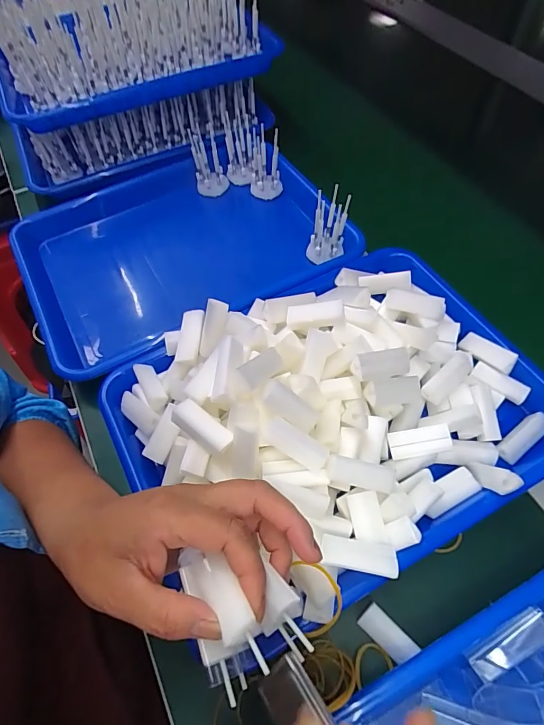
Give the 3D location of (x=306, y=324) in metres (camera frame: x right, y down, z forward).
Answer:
(0.028, -0.030, 0.333)

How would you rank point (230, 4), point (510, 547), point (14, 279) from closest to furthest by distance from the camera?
1. point (510, 547)
2. point (230, 4)
3. point (14, 279)

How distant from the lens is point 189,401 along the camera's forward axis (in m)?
0.291

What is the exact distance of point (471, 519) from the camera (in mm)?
284

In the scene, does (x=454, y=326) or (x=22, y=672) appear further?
(x=454, y=326)

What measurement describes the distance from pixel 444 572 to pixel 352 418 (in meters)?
0.131

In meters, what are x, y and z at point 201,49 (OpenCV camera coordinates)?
(-0.086, -0.377, 0.511)

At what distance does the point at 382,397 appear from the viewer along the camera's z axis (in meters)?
0.314

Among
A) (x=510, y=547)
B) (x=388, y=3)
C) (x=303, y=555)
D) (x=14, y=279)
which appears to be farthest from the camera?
(x=14, y=279)

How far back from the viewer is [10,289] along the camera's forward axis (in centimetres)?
95.8

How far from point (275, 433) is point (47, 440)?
0.615 ft

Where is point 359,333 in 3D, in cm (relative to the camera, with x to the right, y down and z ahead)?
(6.9, -2.2, 32.7)

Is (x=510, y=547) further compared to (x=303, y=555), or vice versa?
(x=510, y=547)

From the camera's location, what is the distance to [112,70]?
0.473 meters

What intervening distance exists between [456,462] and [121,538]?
25.2 centimetres

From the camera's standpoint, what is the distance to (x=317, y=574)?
23.9cm

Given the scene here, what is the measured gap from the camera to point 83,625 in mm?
247

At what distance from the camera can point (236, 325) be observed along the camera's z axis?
0.331m

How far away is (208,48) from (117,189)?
7.93 inches

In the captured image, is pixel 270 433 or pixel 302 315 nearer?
pixel 270 433

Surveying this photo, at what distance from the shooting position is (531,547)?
0.295 m

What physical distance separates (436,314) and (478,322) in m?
0.050

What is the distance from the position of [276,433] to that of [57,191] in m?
0.423
